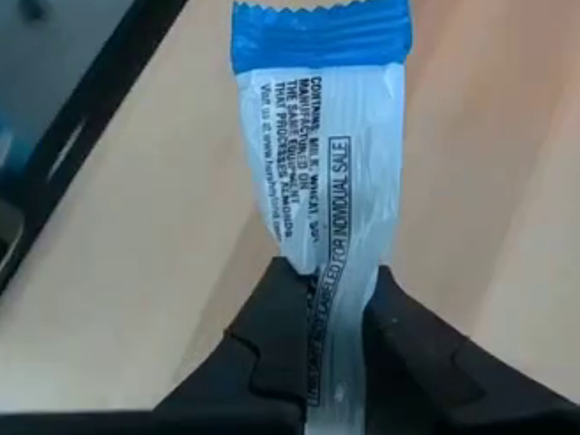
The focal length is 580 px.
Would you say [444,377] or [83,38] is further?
[83,38]

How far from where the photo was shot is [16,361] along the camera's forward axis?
0.18 m

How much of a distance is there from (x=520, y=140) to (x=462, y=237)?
37 millimetres

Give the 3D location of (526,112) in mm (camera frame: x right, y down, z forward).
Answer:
(75, -33, 182)

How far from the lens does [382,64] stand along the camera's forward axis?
0.09 metres

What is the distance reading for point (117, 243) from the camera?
187 mm

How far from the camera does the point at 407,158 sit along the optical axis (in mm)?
182

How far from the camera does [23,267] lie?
0.618ft

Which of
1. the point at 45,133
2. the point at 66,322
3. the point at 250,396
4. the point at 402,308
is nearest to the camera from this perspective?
the point at 250,396

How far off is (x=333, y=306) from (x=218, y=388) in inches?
1.33

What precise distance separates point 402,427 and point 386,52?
58 millimetres

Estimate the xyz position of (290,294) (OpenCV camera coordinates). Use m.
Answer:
(0.000, 0.012, 0.090)

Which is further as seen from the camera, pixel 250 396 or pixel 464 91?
pixel 464 91

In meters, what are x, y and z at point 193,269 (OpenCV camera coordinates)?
(-0.030, 0.016, 0.180)

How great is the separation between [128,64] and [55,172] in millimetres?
47

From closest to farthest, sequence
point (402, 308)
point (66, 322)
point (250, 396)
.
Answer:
point (250, 396) → point (402, 308) → point (66, 322)

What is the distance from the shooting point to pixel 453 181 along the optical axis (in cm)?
17.8

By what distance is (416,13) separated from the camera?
0.655 ft

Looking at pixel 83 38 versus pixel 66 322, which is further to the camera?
pixel 83 38

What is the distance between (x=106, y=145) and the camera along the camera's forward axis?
199mm

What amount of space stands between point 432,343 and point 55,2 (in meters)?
0.21

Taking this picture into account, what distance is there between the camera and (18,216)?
0.18 metres

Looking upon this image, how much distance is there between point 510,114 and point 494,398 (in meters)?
0.14
